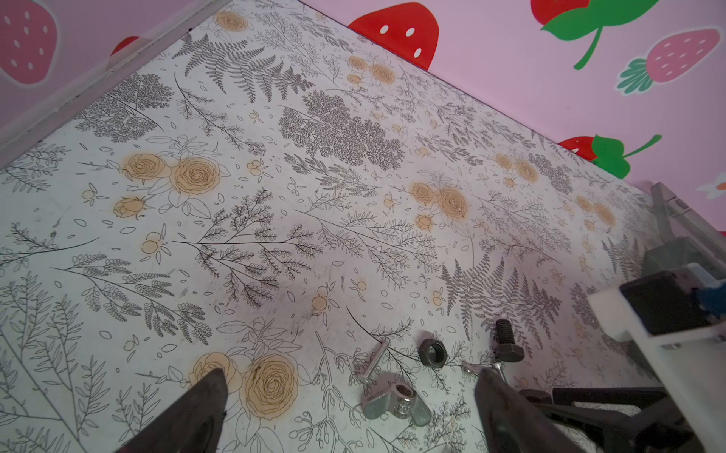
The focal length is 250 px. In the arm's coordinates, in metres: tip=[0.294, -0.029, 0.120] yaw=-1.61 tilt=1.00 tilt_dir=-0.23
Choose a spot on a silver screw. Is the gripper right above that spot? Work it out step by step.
Silver screw: pixel (364, 376)
Spot straight below the gripper: (311, 381)
Error right in the image ~ 0.041 m
Error up in the image ~ 0.004 m
Image right, in the arm's axes = (cos(yaw), sin(yaw)) = (cos(-1.61), sin(-1.61)) = (-0.039, -0.999)
Image up, in the arm's axes = (-sin(yaw), cos(yaw)) = (0.999, -0.039)
Move = error right * image right + error up * image up = 0.041 * (-0.039, -0.999) + 0.004 * (0.999, -0.039) = (0.002, -0.041) m
New position = tip + move = (0.294, -0.029) + (0.002, -0.041) = (0.296, -0.070) m
Length of the move = sqrt(0.002**2 + (-0.041)**2) = 0.041 m
Lined up (within 0.02 m)? 0.041 >= 0.02, so no
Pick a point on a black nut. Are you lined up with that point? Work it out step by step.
Black nut: pixel (432, 351)
Spot straight below the gripper: (311, 381)
Error right in the image ~ 0.104 m
Error up in the image ~ 0.022 m
Image right, in the arm's axes = (cos(yaw), sin(yaw)) = (cos(-1.61), sin(-1.61)) = (-0.039, -0.999)
Image up, in the arm's axes = (-sin(yaw), cos(yaw)) = (0.999, -0.039)
Move = error right * image right + error up * image up = 0.104 * (-0.039, -0.999) + 0.022 * (0.999, -0.039) = (0.018, -0.105) m
New position = tip + move = (0.294, -0.029) + (0.018, -0.105) = (0.312, -0.134) m
Length of the move = sqrt(0.018**2 + (-0.105)**2) = 0.107 m
Lined up (within 0.02 m)? 0.107 >= 0.02, so no
